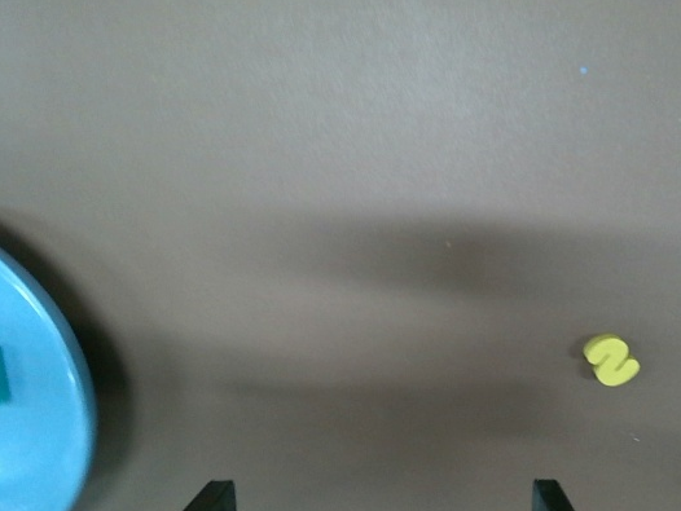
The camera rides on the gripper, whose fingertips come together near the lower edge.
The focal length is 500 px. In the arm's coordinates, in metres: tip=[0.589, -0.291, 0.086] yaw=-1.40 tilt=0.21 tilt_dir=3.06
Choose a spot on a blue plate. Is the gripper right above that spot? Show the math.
Blue plate: at (45, 391)
Spot straight below the gripper: (406, 370)
Error right in the picture ≈ -0.186 m
Error up in the picture ≈ -0.007 m
Picture right, in the arm's axes = (cos(yaw), sin(yaw)) = (cos(-1.40), sin(-1.40)) = (0.170, -0.985)
Picture up, in the arm's axes = (-sin(yaw), cos(yaw)) = (0.985, 0.170)
Move = error right × picture right + error up × picture up = -0.186 × (0.170, -0.985) + (-0.007) × (0.985, 0.170) = (-0.039, 0.182) m
New position = tip + move = (0.589, -0.291) + (-0.039, 0.182) = (0.550, -0.109) m
Length of the move = √((-0.039)² + 0.182²) = 0.186 m
Lined up (within 0.02 m)? 0.186 ≥ 0.02, so no
